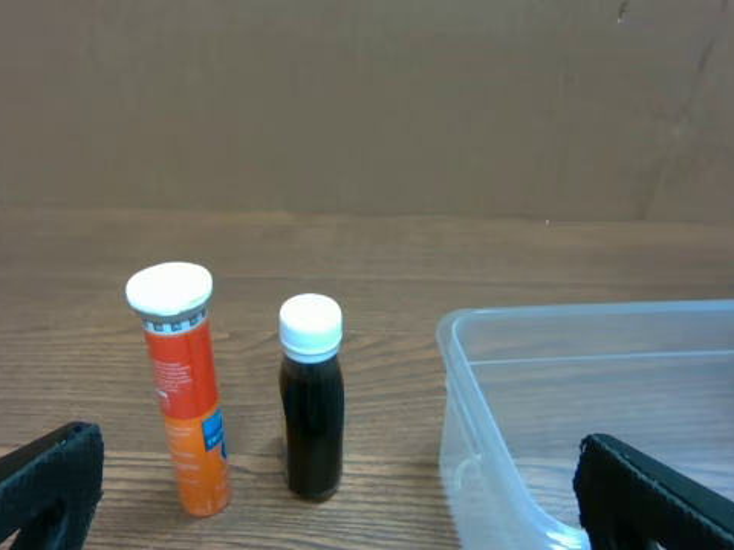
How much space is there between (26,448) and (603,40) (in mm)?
602

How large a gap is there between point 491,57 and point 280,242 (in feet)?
0.977

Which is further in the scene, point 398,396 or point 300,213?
point 300,213

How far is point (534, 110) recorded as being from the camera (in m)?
0.561

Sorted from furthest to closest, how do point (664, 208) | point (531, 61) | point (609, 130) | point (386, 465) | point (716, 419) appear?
point (664, 208), point (609, 130), point (531, 61), point (716, 419), point (386, 465)

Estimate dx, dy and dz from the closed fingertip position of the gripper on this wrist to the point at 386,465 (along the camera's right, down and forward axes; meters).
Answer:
(0.017, 0.080, 0.202)

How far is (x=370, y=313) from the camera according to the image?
43.2cm

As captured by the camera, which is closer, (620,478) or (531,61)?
(620,478)

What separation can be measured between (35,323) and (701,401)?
0.503 metres

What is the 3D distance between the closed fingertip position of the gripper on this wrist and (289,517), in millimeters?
196

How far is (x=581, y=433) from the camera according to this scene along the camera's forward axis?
0.326m

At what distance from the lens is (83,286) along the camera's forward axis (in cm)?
44.7

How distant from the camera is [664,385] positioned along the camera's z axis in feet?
1.036

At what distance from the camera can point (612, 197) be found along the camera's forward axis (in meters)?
0.622

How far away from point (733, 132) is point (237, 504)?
646 millimetres

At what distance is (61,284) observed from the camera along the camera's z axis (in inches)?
17.63

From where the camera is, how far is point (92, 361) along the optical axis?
1.175 ft

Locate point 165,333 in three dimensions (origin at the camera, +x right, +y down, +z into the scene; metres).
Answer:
(-0.081, 0.024, 0.195)

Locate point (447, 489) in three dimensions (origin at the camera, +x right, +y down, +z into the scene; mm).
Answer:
(45, 122, 283)

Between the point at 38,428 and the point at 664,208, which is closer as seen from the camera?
the point at 38,428

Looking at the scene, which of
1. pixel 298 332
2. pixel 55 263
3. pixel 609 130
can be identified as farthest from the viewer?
pixel 609 130

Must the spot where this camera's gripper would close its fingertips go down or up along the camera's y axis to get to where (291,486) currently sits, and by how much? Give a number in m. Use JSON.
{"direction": "down", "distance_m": 0.084}

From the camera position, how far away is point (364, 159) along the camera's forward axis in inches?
23.07

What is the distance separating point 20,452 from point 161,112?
1.802 feet

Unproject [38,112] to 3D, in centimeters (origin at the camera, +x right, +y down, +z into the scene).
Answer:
(-37.6, -18.7, 54.4)

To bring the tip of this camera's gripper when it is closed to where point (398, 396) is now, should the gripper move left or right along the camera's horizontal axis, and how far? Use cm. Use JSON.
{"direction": "right", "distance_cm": 2.8}

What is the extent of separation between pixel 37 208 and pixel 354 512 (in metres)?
0.562
